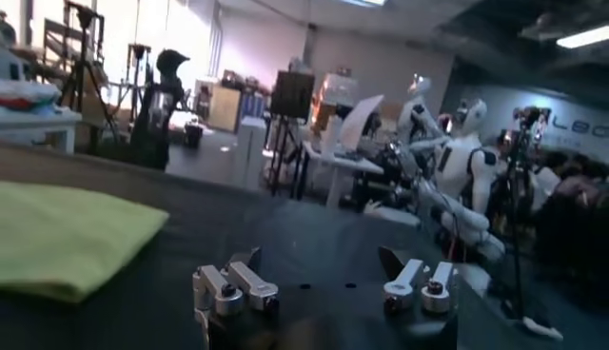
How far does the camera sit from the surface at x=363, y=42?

Approx. 5018 millimeters

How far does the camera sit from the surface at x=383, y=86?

Approx. 5114 millimeters

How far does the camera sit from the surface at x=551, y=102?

Approx. 4765 millimeters

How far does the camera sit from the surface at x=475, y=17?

Approx. 4669 millimeters

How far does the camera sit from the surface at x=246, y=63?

Approx. 5015 millimeters

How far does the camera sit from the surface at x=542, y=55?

Approx. 4753 millimeters

